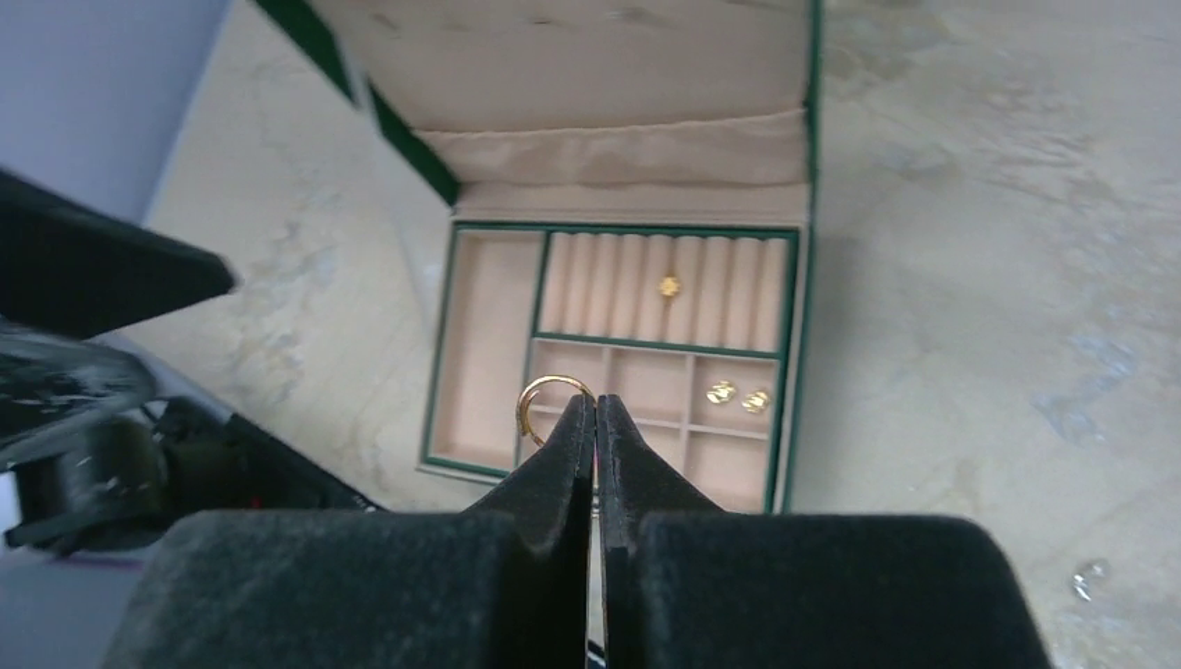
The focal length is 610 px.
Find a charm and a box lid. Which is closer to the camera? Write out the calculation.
Charm: at (719, 396), depth ≈ 34.0 cm
Box lid: at (567, 94), depth ≈ 29.4 cm
Depths: 29.4 < 34.0
Closer: box lid
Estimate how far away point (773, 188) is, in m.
0.326
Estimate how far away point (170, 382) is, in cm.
55.8
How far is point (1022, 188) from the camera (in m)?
0.336
